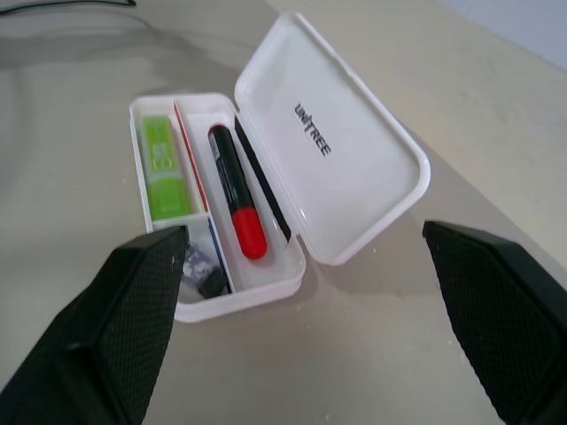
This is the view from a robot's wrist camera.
> Distance of pixel 319,152 from the lens, in cm? Roughly is fine. Tell me briefly.
22 centimeters from the camera.
> Point to the red marker, then give the depth in cm.
237,197, 25 centimeters
